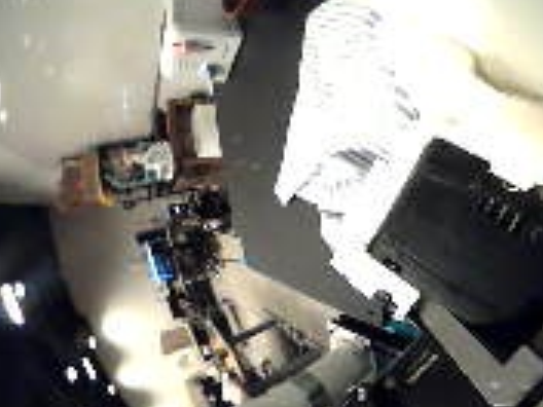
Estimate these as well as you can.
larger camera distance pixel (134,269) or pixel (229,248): pixel (134,269)
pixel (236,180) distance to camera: 0.69 m
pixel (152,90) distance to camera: 1.26 m
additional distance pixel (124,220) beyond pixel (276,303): 3.09 m
